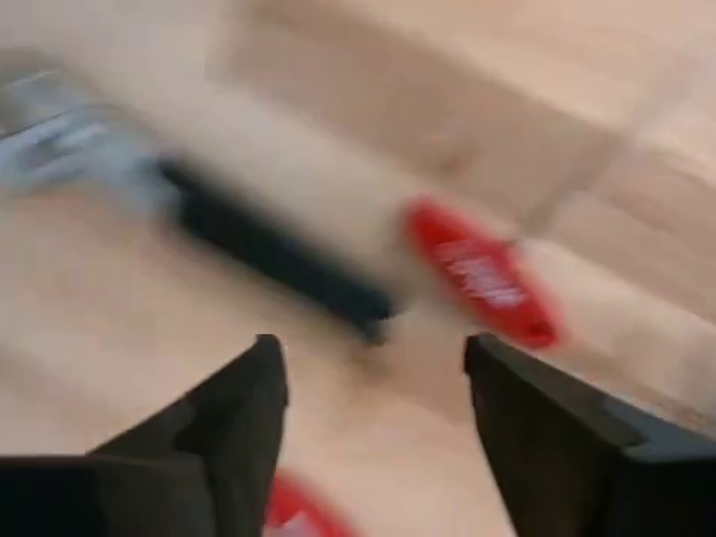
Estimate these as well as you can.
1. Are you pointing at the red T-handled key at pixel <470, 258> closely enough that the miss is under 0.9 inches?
No
